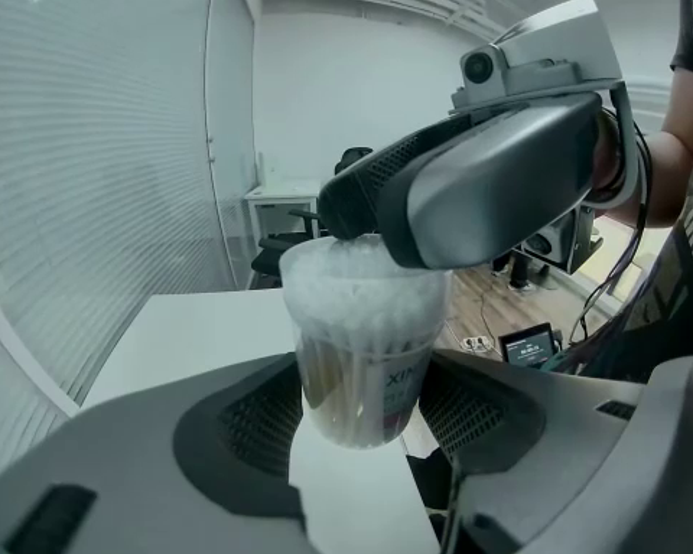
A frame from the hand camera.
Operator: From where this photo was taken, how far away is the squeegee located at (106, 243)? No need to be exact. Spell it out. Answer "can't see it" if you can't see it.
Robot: can't see it
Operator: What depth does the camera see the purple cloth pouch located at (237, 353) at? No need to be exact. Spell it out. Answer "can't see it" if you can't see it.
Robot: can't see it
Operator: which is deeper the white table located at (182, 329) or the spot at pixel (298, 149)
Answer "can't see it" if you can't see it.
Robot: The spot at pixel (298, 149).
Operator: camera to the spot at pixel (373, 103) distance pls
No need to be exact. Spell it out.
Robot: One hundred eighty-five centimetres.
Operator: Estimate depth: the spot at pixel (276, 62). No need to be exact. Spell it out.
Robot: One hundred forty-four centimetres.
